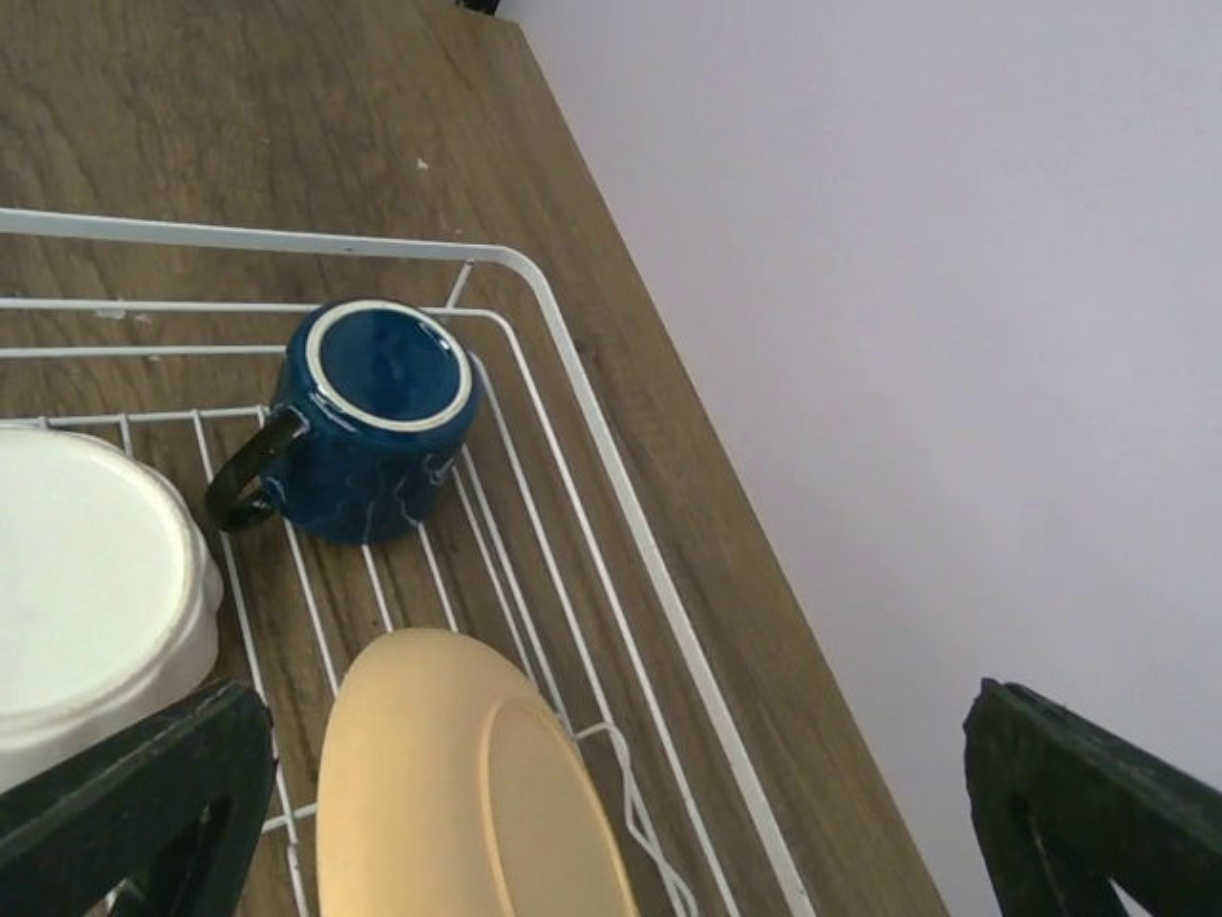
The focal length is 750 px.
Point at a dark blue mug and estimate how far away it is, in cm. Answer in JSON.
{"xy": [375, 402], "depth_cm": 30.5}
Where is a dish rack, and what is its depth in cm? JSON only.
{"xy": [524, 625], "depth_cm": 40.5}
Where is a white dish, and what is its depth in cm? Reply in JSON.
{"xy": [111, 587], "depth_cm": 25.9}
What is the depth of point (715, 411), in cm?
56.8
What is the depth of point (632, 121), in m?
0.603
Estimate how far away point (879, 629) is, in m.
0.476
